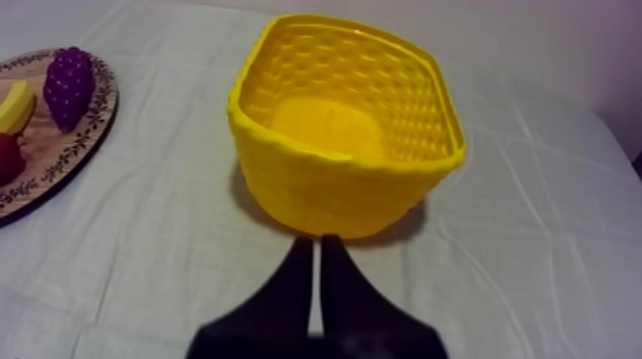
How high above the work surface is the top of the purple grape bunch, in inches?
2.2 in

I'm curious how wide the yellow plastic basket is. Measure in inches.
6.4 in

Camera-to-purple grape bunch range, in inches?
12.1 in

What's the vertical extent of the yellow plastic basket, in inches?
4.2 in

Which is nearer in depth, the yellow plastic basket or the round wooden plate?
the round wooden plate

